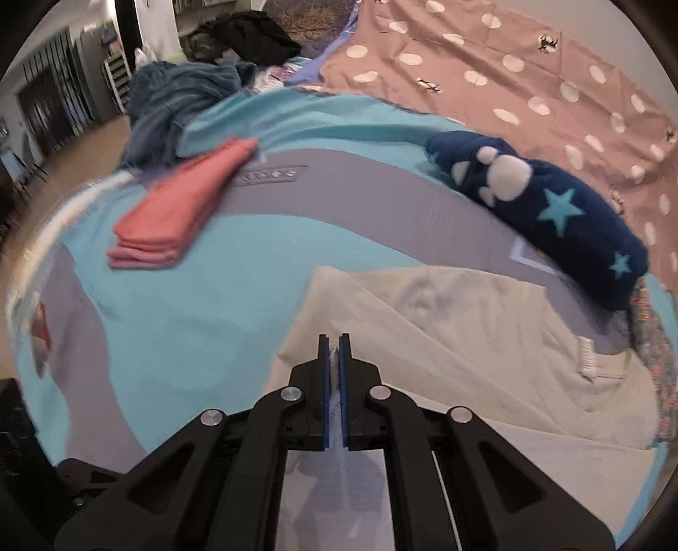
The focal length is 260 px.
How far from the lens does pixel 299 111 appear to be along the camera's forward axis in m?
0.475

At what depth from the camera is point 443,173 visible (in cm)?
34.9

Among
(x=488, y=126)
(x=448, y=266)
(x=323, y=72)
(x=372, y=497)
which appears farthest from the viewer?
(x=323, y=72)

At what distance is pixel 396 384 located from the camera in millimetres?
151

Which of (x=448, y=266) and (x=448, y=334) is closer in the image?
(x=448, y=334)

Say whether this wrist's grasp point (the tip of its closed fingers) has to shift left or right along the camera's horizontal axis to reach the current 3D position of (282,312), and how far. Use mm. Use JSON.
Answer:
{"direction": "left", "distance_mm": 40}

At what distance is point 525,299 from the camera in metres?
0.179

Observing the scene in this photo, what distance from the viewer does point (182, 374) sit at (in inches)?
6.54

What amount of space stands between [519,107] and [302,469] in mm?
809

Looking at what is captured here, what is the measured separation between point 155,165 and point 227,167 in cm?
33.1

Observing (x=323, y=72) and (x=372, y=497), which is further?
(x=323, y=72)

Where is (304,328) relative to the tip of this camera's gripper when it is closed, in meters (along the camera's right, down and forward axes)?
(-0.021, -0.003, 0.036)

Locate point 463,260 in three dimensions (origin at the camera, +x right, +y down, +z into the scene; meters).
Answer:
(0.115, -0.014, 0.214)

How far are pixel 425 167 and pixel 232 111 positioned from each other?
1.496 ft

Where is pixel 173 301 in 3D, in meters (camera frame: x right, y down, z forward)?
(-0.165, 0.026, 0.230)

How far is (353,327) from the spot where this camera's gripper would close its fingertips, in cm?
3.8

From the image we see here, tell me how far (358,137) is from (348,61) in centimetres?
46.1

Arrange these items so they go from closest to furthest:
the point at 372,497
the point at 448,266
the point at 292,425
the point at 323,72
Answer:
the point at 292,425 < the point at 372,497 < the point at 448,266 < the point at 323,72

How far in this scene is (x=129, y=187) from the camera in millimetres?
468

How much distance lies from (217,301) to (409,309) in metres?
0.155

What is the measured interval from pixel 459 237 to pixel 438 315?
0.325 feet

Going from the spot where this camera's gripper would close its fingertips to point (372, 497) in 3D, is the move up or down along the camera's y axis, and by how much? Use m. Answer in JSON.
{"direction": "down", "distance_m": 0.094}

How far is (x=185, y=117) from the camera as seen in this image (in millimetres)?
470

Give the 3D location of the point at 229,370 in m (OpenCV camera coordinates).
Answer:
(-0.075, 0.067, 0.166)

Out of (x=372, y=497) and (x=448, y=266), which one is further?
(x=448, y=266)

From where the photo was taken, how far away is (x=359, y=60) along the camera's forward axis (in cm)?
60.0

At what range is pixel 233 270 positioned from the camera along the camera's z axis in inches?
8.93
